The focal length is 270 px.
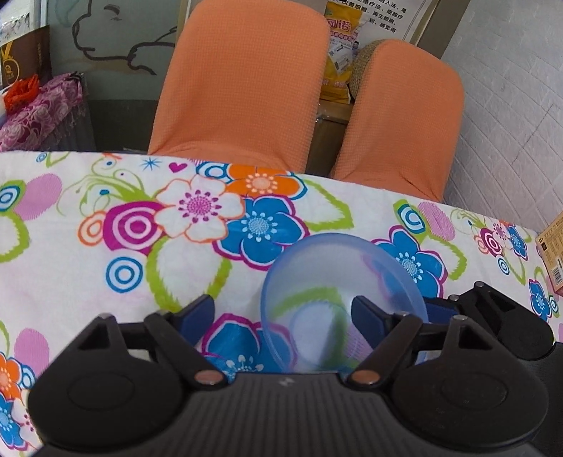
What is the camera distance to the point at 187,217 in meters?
0.193

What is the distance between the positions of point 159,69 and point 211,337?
122.1cm

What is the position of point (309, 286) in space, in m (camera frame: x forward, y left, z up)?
(0.165, -0.017, -0.037)

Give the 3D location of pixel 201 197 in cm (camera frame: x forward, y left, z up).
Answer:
(20.8, 6.4, 2.5)

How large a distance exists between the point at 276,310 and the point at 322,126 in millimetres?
817

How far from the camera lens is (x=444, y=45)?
31.36 inches

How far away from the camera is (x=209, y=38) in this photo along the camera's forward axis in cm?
46.8

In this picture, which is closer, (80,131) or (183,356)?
(183,356)

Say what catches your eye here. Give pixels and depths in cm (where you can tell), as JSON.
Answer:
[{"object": "cardboard box", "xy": [556, 258]}, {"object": "translucent blue bowl", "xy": [338, 283], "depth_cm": 16.7}]

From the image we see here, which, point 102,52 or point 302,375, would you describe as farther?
point 102,52

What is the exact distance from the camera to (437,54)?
847 mm

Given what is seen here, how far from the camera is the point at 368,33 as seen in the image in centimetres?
82.0

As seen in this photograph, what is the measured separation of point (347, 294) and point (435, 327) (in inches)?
3.33

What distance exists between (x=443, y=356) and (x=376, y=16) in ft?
3.846

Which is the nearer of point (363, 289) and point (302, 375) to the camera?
point (302, 375)

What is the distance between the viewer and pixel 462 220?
29.2cm

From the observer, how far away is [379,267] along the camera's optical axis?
0.516 feet

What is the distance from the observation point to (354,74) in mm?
840
